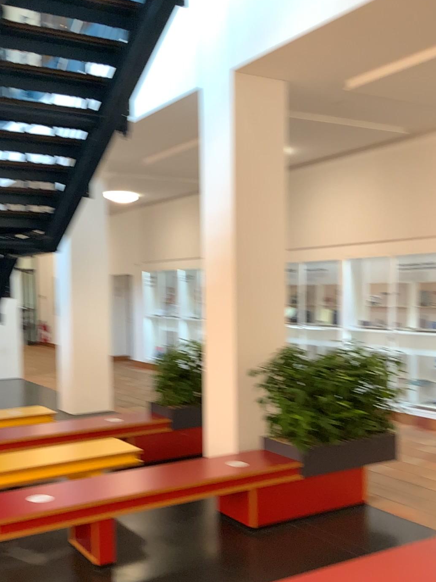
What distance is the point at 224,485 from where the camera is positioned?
4490mm

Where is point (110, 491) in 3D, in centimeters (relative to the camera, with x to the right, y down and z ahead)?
(-69, 130, 429)

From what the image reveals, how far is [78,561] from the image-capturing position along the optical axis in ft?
13.8

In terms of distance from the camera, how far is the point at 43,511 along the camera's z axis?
4.00 m

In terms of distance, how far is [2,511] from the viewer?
398 centimetres

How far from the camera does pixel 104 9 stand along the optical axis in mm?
4648

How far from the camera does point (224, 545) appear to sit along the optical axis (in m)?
4.52

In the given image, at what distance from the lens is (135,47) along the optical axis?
4815 millimetres

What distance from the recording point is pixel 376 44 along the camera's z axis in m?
4.76

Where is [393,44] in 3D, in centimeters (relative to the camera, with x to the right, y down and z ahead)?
(119, -168, 475)

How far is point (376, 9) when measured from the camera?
4.51 meters
